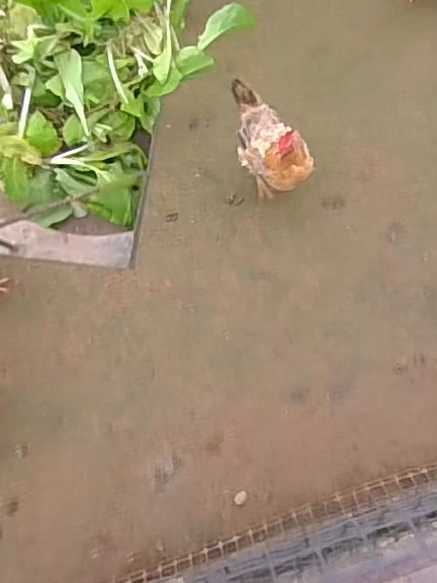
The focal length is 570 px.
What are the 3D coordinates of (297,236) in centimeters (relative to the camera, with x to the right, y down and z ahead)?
(24.7, -17.2, 172.7)

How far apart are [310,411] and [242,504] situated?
29.1 cm

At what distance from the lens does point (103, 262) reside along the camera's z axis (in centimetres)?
74.0

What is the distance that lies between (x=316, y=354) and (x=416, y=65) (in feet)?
3.65

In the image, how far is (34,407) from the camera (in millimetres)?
1623

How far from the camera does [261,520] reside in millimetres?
1438

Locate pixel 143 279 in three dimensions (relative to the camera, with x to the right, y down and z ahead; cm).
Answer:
(-22.0, -4.0, 173.6)

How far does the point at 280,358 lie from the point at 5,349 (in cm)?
80.0

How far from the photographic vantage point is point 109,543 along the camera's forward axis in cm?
144.1

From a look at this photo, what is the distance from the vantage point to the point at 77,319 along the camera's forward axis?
1.72 meters

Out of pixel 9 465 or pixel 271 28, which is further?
pixel 271 28

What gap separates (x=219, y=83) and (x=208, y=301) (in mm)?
810

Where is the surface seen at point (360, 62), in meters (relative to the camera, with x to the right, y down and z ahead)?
(0.509, -0.819, 1.961)

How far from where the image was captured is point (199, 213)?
1813 millimetres

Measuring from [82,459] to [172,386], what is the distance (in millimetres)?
289

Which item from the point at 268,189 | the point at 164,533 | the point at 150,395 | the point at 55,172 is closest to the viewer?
the point at 55,172

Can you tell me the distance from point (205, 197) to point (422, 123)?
2.514 feet

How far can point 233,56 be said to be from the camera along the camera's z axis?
1989 millimetres

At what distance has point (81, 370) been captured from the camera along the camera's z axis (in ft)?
5.39

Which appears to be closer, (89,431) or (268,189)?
(89,431)

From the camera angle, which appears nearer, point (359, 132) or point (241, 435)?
point (241, 435)

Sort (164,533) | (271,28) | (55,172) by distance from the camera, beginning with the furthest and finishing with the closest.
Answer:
(271,28) → (164,533) → (55,172)

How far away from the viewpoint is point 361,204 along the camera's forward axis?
1756 millimetres
